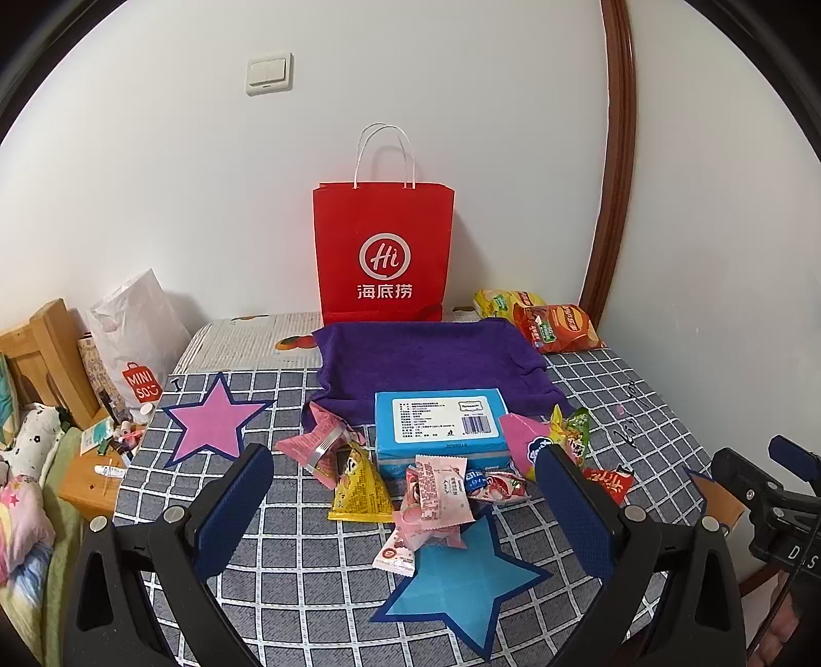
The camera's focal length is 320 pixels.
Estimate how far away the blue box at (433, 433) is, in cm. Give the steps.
Actual size ≈ 13.9 cm
Edge pixels: (376, 435), (502, 431)
Size in pixels = √((502 − 376)² + (435 − 431)²) = 126 px
Depth = focal length × actual size / size in pixels = 320 × 13.9 / 126 = 35.3 cm
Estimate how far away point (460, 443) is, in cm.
32.2
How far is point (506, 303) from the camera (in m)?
0.625
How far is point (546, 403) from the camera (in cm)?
42.0
